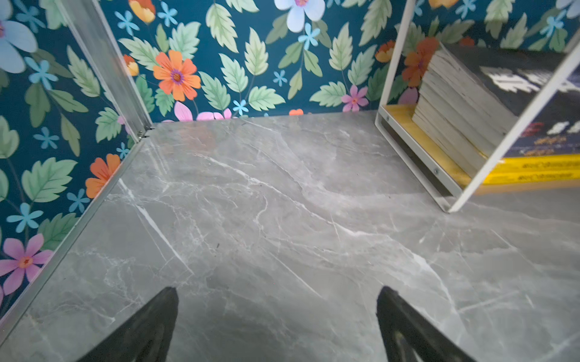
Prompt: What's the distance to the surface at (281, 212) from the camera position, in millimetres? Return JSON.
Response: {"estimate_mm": 252}

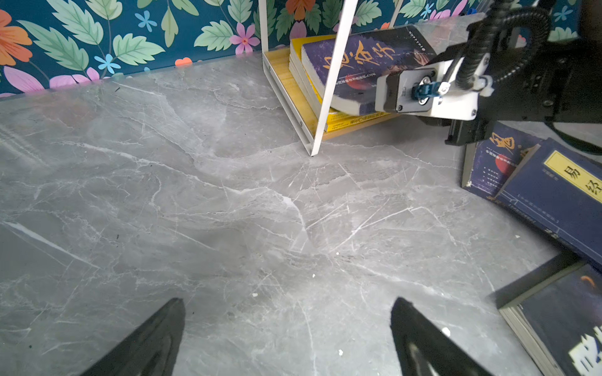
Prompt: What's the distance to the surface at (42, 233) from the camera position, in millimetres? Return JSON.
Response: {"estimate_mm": 248}

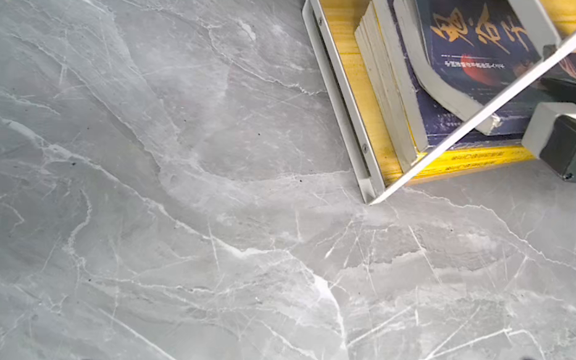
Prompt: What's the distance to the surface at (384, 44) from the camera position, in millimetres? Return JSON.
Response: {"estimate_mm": 343}

